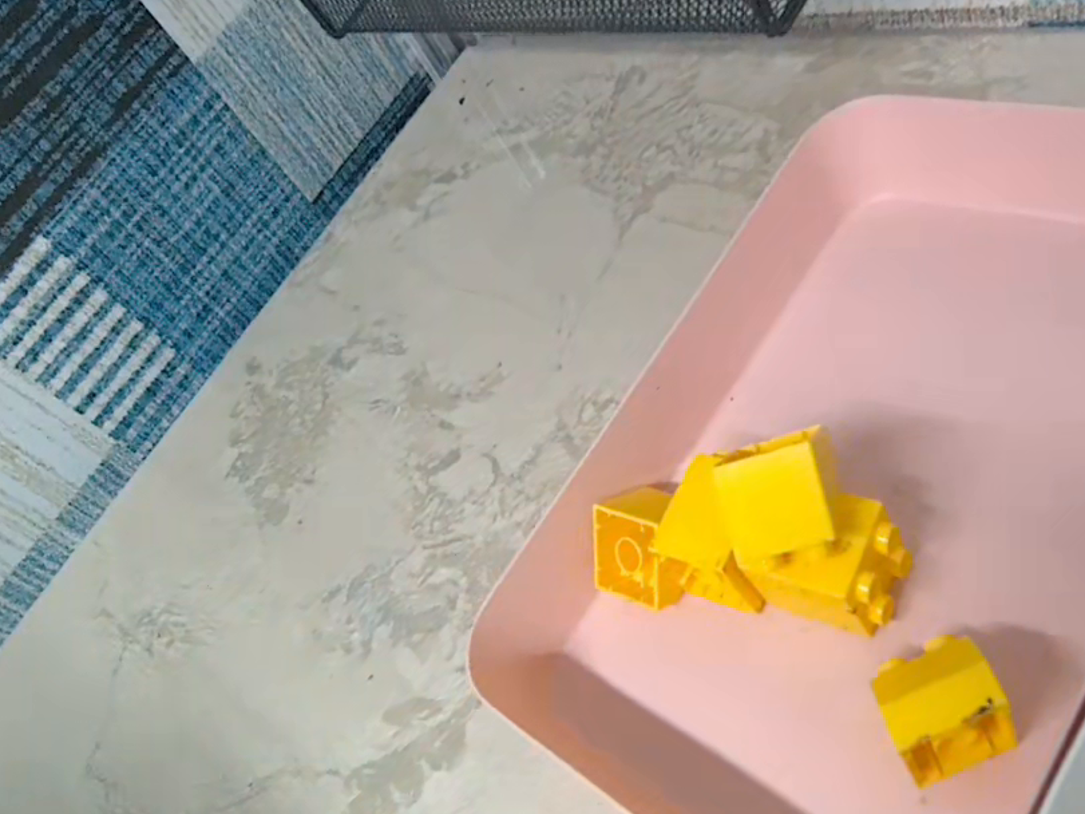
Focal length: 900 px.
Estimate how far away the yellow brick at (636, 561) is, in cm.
31.6
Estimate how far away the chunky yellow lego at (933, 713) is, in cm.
23.1
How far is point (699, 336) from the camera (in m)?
0.35
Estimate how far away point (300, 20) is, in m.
0.62
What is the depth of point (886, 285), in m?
0.36
